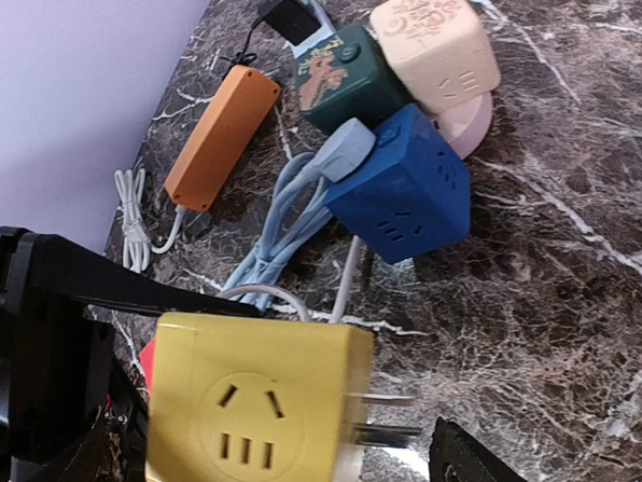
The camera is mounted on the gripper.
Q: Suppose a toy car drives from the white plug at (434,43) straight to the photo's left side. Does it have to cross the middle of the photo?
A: Yes
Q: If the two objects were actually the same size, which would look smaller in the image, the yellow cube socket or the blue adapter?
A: The blue adapter
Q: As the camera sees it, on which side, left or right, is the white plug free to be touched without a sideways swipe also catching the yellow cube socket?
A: Right
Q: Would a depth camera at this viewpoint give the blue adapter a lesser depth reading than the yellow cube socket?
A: No
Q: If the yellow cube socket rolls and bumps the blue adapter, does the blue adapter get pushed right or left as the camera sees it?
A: Right
